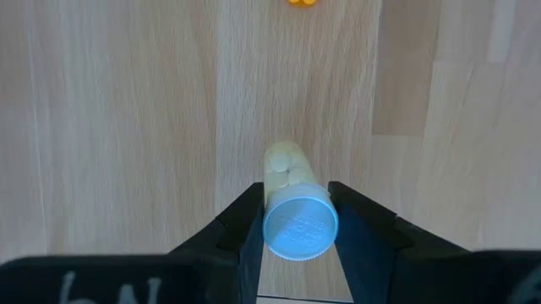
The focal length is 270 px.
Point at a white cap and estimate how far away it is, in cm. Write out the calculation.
Location: (301, 216)
Endpoints: (300, 184), (300, 260)
Apparent span = 260 - 184 = 76 px
Real span ≈ 2.6 cm
Distance from the camera = focal length · real span / apparent span = 270 · 2.6 / 76 = 9.2 cm
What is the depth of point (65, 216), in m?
0.175
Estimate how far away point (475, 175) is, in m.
0.194
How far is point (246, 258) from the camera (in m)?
0.069
